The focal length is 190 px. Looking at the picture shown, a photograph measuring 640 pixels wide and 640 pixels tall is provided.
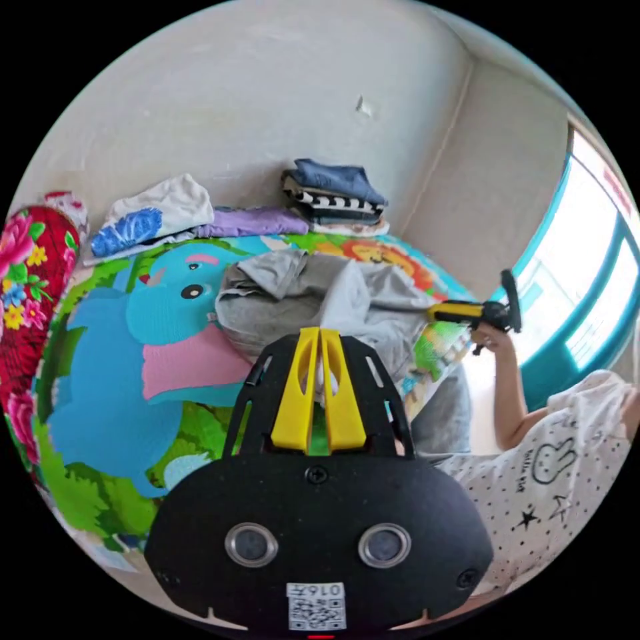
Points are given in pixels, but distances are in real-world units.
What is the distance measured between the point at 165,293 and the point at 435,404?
3.304 ft

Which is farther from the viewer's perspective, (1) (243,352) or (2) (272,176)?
(2) (272,176)

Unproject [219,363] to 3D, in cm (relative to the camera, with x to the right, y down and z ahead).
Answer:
(-19.5, 7.0, 31.8)

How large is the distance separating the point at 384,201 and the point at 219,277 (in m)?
0.966

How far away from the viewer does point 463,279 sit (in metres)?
1.773

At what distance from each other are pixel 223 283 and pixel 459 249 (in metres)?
2.333

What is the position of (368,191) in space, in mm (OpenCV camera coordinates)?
(253, -750, 871)

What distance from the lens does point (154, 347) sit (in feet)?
0.948

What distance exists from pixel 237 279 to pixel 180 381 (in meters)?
0.274

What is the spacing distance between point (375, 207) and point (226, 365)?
1.070 metres

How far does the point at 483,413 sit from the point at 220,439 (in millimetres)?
2410

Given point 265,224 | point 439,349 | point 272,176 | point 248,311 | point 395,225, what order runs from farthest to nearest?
1. point 395,225
2. point 272,176
3. point 265,224
4. point 439,349
5. point 248,311

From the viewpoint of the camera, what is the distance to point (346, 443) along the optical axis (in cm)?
6.0

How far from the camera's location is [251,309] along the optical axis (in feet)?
1.385

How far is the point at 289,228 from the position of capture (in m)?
0.784

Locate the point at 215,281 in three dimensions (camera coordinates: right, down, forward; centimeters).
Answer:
(-30.1, -12.7, 47.1)

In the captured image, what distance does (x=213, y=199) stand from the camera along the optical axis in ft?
2.713

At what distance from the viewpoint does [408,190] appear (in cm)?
166.4

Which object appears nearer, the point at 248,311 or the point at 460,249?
the point at 248,311

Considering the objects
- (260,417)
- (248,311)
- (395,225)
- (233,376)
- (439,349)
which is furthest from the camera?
(395,225)

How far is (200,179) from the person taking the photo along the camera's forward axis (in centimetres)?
70.2

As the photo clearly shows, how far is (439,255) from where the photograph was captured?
6.230 ft

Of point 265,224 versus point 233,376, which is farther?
point 265,224
